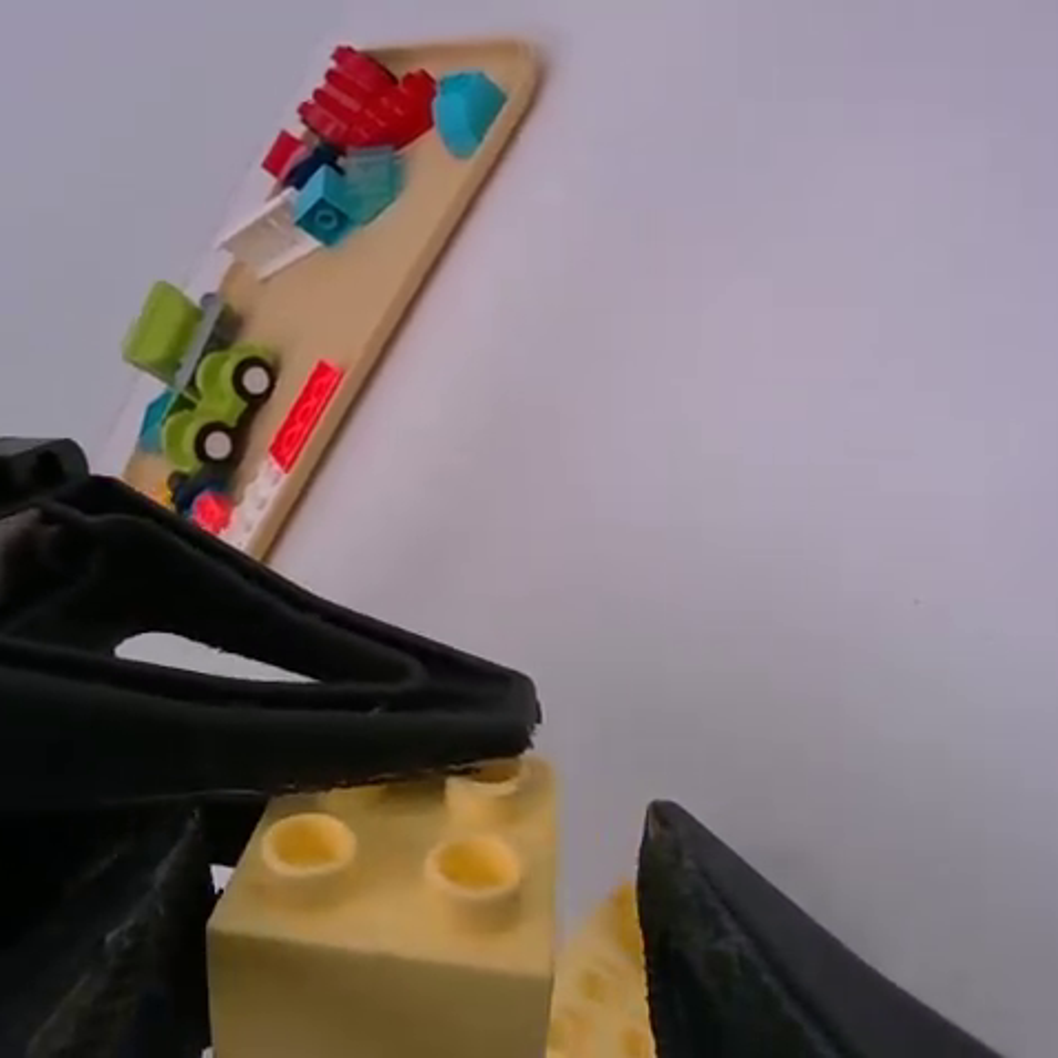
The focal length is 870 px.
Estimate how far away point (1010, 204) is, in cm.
24.3
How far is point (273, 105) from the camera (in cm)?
76.0
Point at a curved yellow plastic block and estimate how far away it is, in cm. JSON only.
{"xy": [598, 1001], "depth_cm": 21.2}
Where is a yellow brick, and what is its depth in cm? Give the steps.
Position in the image: (381, 926)
Endpoints: (218, 907), (552, 907)
Size in the image = 552 − 218 = 334 px
Real size ≈ 3.2 cm
Distance = focal length × real size ÷ size in the image = 870 × 3.2 ÷ 334 = 8.3 cm
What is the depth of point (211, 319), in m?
0.601
